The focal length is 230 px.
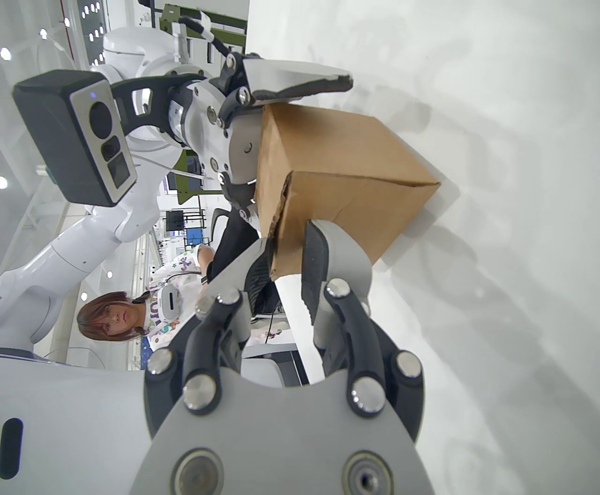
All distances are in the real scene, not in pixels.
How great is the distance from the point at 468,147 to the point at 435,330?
0.357ft

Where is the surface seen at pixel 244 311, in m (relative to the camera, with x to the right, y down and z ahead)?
(-0.020, 0.030, 0.087)

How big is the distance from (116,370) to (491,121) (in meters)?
0.60

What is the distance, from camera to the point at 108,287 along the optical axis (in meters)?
4.41

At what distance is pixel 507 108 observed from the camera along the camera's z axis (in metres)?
0.09

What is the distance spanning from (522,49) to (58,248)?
2.063 feet

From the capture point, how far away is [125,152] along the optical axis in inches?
5.22

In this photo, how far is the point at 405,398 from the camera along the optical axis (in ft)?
0.20

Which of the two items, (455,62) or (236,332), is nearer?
(236,332)

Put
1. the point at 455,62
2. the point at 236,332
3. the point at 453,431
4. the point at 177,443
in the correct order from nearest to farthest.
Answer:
the point at 177,443 < the point at 236,332 < the point at 455,62 < the point at 453,431

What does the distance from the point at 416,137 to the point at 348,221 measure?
69 millimetres

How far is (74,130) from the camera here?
0.311 feet

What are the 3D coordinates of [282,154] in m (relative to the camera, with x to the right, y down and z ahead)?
(-0.006, -0.038, 0.107)

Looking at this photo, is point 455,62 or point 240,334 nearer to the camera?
point 240,334

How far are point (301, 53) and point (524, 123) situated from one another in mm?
238

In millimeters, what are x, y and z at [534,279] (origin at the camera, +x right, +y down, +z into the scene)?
(104, 20, 88)

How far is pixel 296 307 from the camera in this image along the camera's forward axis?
359 millimetres

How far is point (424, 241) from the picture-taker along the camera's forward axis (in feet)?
0.45

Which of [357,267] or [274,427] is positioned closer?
[274,427]

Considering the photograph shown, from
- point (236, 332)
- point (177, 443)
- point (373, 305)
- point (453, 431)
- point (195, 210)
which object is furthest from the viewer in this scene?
point (195, 210)

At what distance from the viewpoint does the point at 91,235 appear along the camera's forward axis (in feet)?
1.35

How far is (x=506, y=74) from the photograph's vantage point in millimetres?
88

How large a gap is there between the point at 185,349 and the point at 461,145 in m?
0.15
